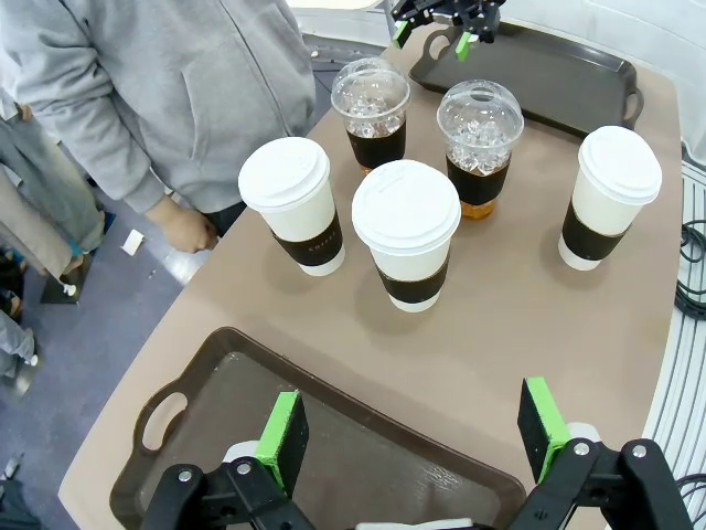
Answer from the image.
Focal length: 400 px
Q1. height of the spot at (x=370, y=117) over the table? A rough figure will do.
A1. 0.14 metres.

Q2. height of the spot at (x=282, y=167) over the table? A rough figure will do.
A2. 0.17 metres.

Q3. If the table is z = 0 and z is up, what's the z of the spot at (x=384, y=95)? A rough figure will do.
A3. 0.15 metres.

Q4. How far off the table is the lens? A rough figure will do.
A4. 0.42 metres.

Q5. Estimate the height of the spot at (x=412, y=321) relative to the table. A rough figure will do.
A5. 0.00 metres.

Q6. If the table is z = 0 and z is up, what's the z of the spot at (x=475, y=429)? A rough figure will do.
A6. 0.00 metres.

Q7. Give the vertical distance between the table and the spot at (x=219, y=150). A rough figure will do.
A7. 0.03 metres.

